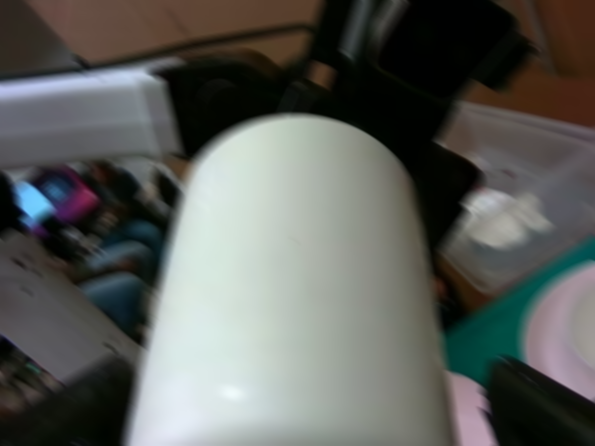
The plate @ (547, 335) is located 37 centimeters from the end effector's fingertips.
